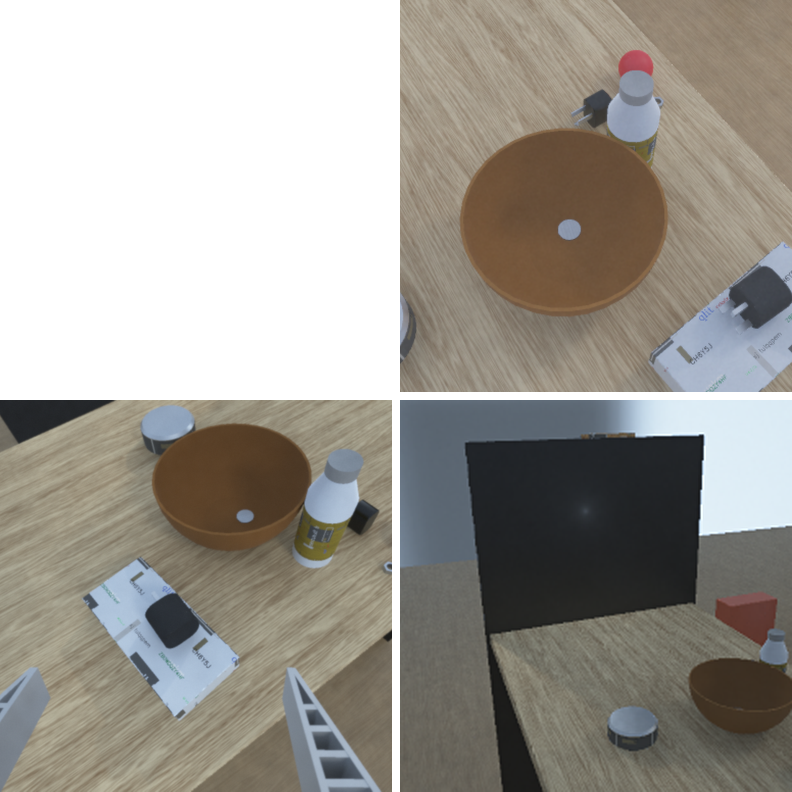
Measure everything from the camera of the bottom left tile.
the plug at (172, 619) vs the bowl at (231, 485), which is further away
The bowl

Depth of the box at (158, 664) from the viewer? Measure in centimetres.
~30.9 centimetres

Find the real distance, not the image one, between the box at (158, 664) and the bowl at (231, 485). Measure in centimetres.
~27.4 centimetres

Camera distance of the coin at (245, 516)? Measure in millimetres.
~420 millimetres

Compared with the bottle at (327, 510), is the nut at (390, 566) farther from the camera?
Yep

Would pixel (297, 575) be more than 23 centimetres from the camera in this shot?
Yep

